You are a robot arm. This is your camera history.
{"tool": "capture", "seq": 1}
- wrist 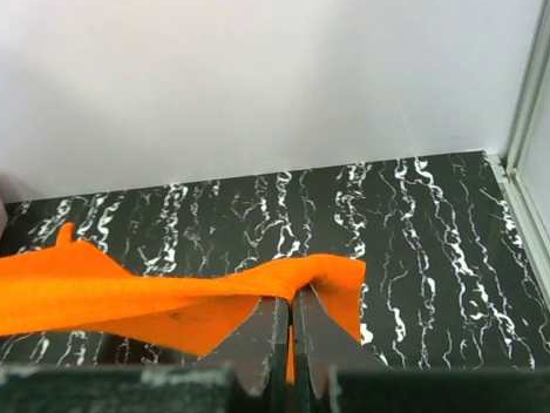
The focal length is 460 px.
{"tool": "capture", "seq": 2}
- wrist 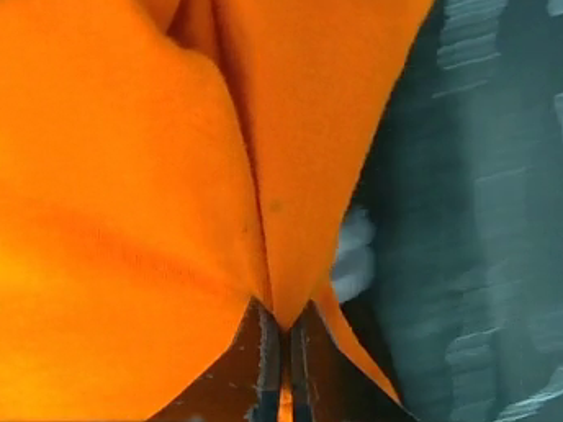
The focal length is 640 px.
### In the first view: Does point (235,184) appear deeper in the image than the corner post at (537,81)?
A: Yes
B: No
A

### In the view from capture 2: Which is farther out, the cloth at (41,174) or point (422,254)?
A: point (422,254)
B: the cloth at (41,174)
A

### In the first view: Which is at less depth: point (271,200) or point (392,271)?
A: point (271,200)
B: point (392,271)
B

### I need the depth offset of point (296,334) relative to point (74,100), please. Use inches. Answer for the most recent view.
-0.9 inches.

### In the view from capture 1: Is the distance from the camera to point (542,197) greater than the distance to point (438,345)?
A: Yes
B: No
A

